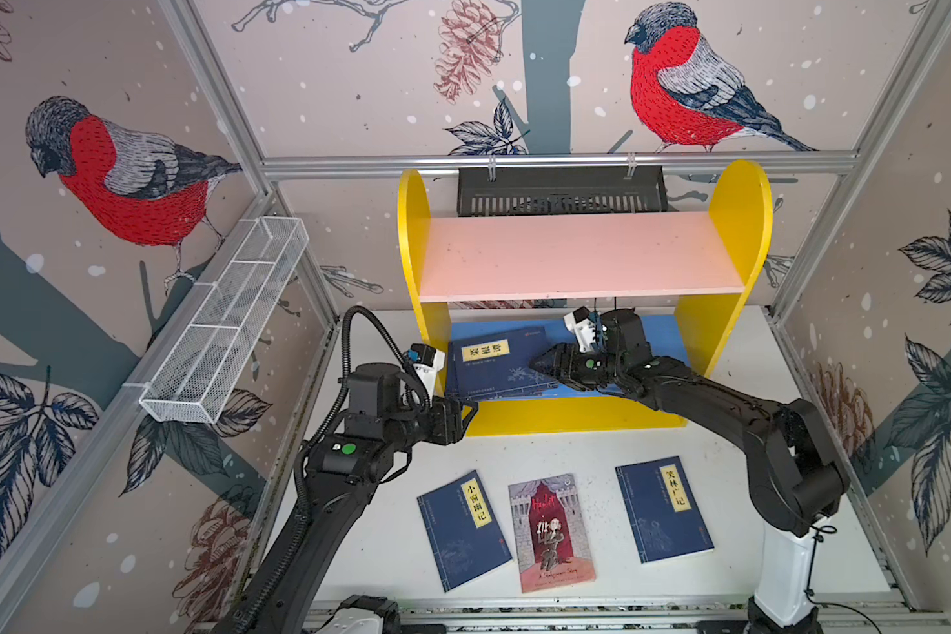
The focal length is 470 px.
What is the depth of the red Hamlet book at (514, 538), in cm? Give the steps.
True size: about 19.4 cm
Edge pixels: (507, 484), (520, 593)
Apparent size = sqrt((520 - 507)^2 + (593 - 484)^2) = 110 px
Depth = focal length * true size / apparent size = 470 * 19.4 / 110 = 82.9 cm
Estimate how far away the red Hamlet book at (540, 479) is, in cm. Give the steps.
True size: about 13.2 cm
Edge pixels: (507, 484), (573, 474)
Apparent size = sqrt((573 - 507)^2 + (484 - 474)^2) = 67 px
Depth = focal length * true size / apparent size = 470 * 13.2 / 67 = 92.6 cm
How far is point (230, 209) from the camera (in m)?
0.925
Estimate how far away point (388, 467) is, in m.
0.585
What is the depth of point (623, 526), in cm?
87.5
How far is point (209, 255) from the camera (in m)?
0.829
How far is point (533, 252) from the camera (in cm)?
75.8
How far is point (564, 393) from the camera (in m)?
0.888
